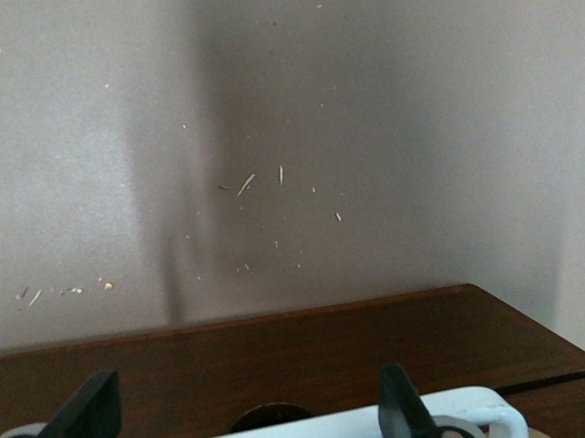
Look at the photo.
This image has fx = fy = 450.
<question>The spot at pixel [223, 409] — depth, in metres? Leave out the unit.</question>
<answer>0.206</answer>
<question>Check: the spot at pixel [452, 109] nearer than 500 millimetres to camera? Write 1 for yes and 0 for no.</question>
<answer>1</answer>
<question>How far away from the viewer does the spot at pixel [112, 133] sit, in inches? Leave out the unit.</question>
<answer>9.7</answer>
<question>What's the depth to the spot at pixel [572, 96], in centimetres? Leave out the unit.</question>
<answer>31.6</answer>
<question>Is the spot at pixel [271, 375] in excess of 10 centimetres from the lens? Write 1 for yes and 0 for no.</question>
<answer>1</answer>
